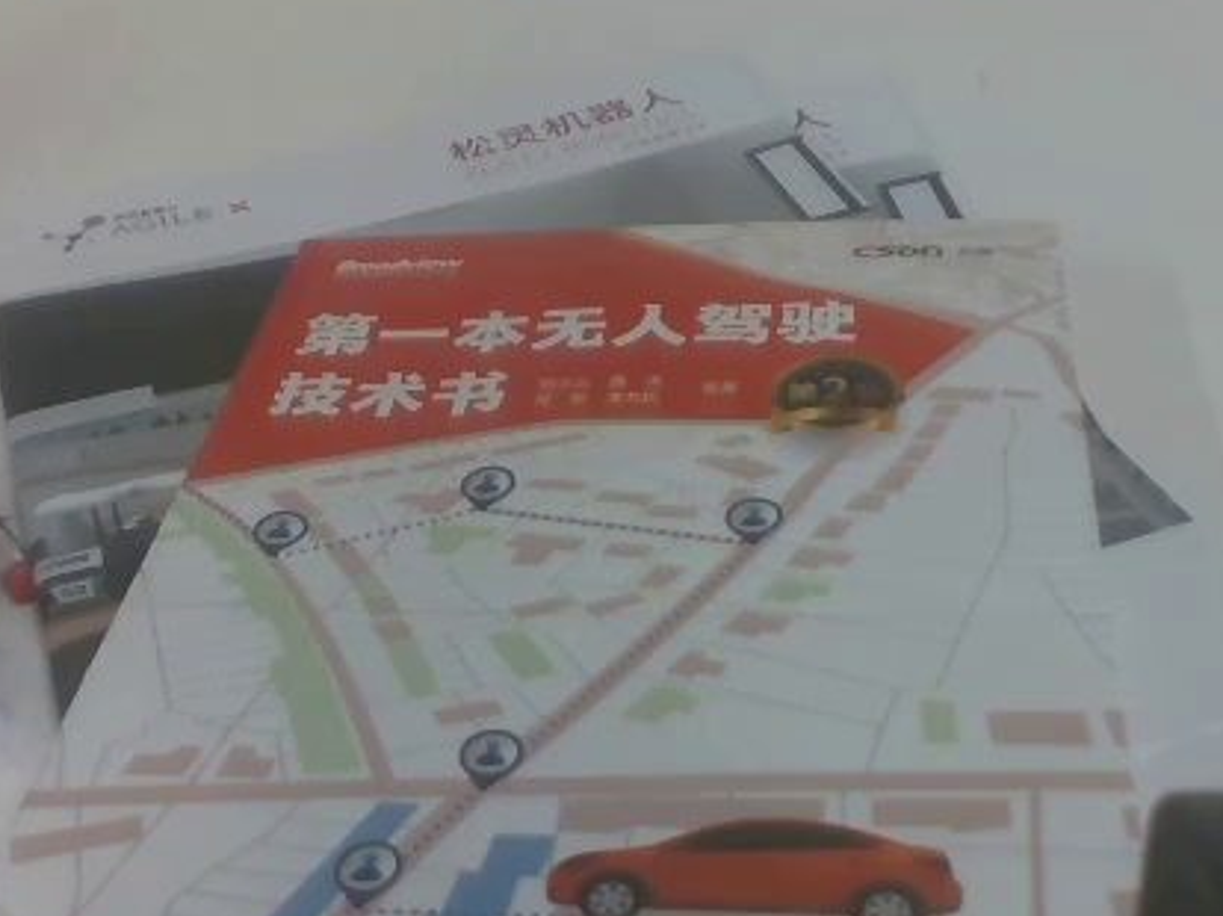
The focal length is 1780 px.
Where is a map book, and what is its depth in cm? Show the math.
Position in the image: (571, 852)
Edges: (57, 749), (1126, 749)
Apparent size = 1126 - 57 = 1069 px
Actual size: about 17.8 cm
Depth = focal length * actual size / apparent size = 1780 * 17.8 / 1069 = 29.6 cm
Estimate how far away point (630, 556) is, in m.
0.331
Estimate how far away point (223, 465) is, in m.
0.369
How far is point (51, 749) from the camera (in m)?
0.309
